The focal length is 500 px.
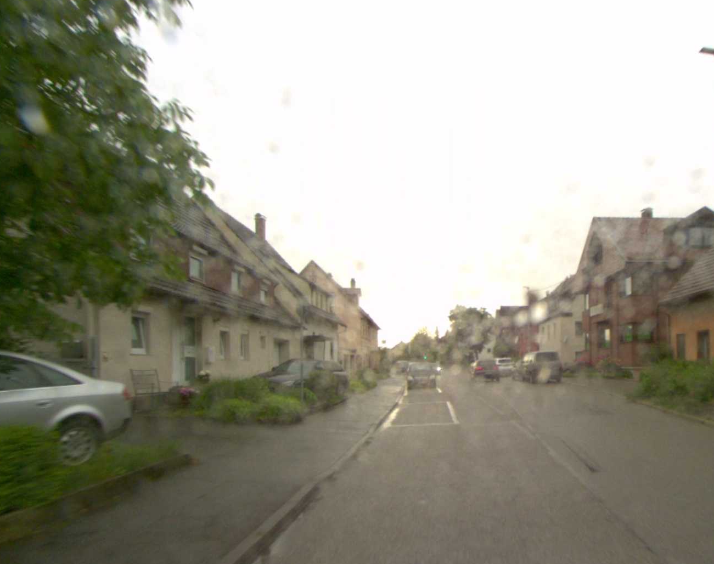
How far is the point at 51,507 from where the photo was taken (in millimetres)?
5059

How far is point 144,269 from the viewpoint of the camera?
651cm

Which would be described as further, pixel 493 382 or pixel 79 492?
pixel 493 382

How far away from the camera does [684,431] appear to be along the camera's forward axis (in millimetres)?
8791

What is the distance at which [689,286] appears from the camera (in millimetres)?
21087

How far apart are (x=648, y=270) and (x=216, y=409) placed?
1021 inches

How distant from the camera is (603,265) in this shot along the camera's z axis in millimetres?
32412

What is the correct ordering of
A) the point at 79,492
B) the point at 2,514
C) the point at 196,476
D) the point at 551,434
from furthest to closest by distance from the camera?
the point at 551,434 > the point at 196,476 > the point at 79,492 > the point at 2,514

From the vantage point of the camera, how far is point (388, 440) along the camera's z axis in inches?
411

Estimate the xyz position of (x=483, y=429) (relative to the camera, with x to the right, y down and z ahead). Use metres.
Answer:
(2.98, 3.42, 10.98)

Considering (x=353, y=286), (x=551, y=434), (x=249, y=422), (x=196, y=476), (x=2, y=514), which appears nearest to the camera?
(x=2, y=514)

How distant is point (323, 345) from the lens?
2808 cm

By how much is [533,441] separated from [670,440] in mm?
2573

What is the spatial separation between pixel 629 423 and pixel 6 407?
435 inches

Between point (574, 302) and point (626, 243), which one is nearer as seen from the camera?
point (626, 243)

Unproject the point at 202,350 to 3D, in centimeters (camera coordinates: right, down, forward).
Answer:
(-437, 213, 1597)

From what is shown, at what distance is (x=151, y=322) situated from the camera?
44.7ft

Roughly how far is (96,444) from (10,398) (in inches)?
38.6

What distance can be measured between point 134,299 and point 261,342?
14441 mm

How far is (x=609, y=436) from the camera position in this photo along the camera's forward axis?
880 centimetres

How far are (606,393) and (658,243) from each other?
15.0m

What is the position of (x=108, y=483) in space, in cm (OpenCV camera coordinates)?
(-266, 226, 592)

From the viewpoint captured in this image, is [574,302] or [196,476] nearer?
[196,476]
